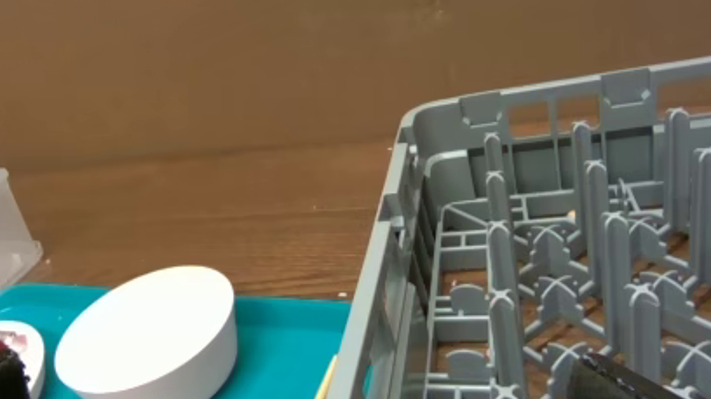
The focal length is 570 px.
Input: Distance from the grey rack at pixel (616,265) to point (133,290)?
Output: 310 mm or so.
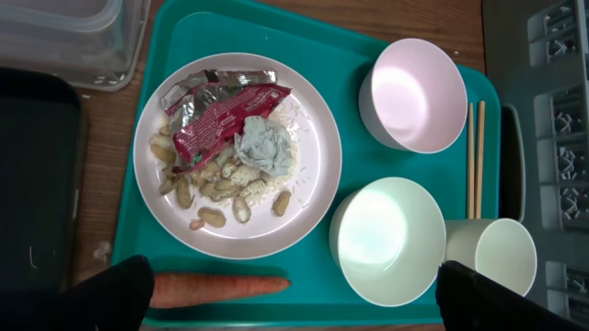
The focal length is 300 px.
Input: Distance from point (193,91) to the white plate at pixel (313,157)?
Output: 131 mm or so.
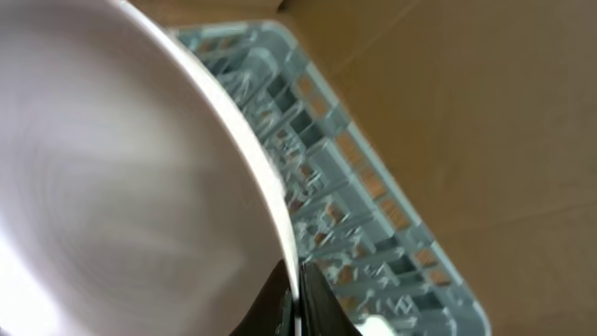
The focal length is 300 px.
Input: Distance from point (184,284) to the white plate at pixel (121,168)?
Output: 54 mm or so.
